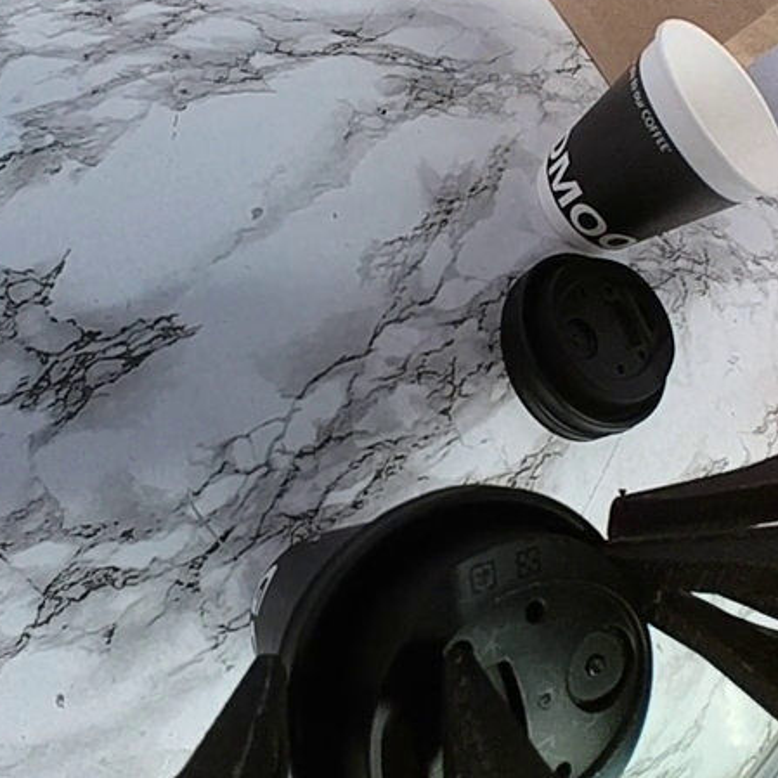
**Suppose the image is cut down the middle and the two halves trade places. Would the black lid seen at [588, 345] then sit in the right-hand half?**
no

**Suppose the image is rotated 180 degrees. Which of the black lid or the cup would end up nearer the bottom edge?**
the cup

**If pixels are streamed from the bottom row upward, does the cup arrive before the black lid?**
no

